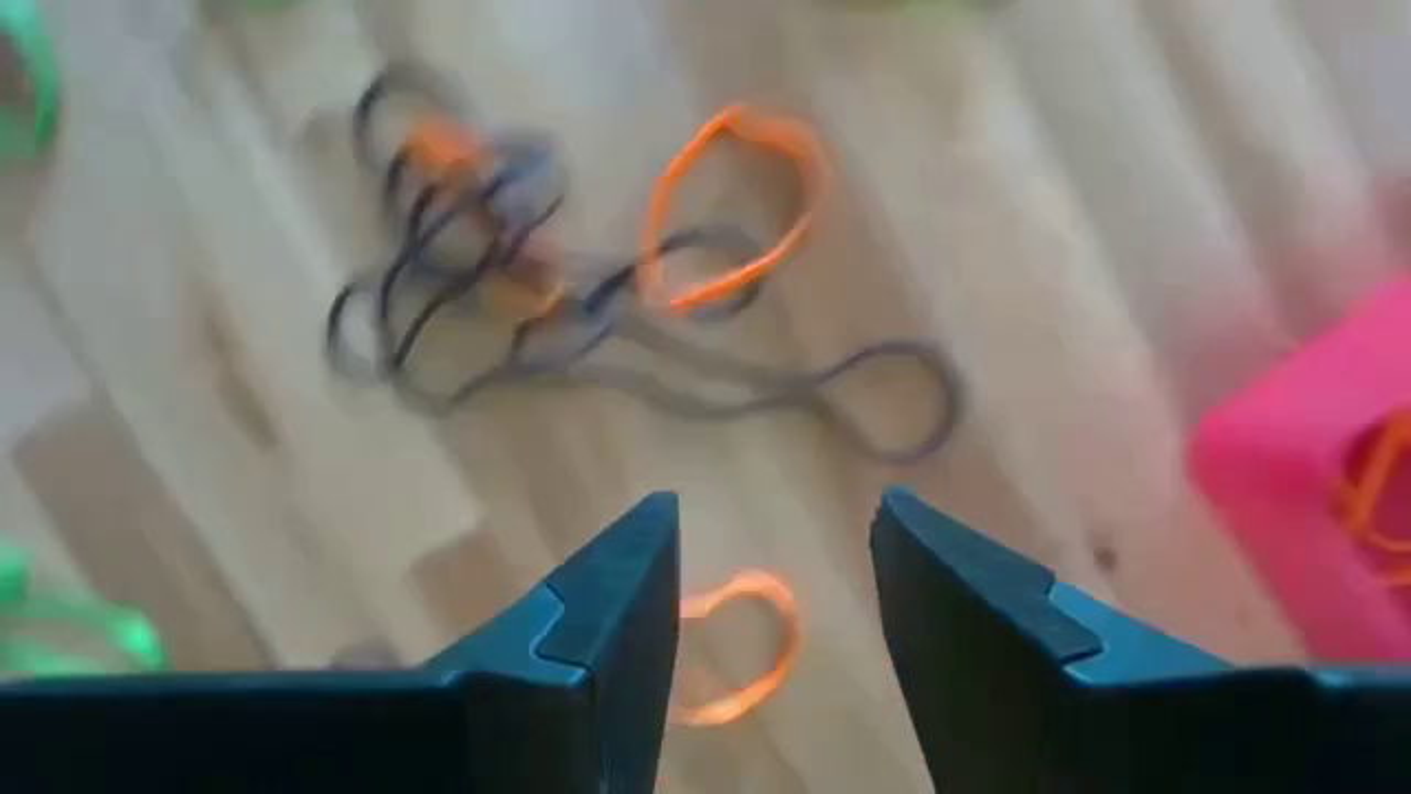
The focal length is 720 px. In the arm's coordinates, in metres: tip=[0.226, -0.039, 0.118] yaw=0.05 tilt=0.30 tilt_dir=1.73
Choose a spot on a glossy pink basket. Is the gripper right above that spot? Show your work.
Glossy pink basket: pixel (1282, 444)
Going straight down, the gripper lands at: (764, 431)
Gap right in the image ~ 0.140 m
Gap up in the image ~ 0.002 m
Image right, in the arm's axes = (cos(yaw), sin(yaw)) = (cos(0.05), sin(0.05)) = (0.999, 0.050)
Image up, in the arm's axes = (-sin(yaw), cos(yaw)) = (-0.050, 0.999)
Move = gap right * image right + gap up * image up = 0.140 * (0.999, 0.050) + 0.002 * (-0.050, 0.999) = (0.140, 0.009) m
New position = tip + move = (0.226, -0.039) + (0.140, 0.009) = (0.366, -0.030) m
Length of the move = sqrt(0.140**2 + 0.009**2) = 0.140 m
Lined up (within 0.02 m)? 0.140 >= 0.02, so no
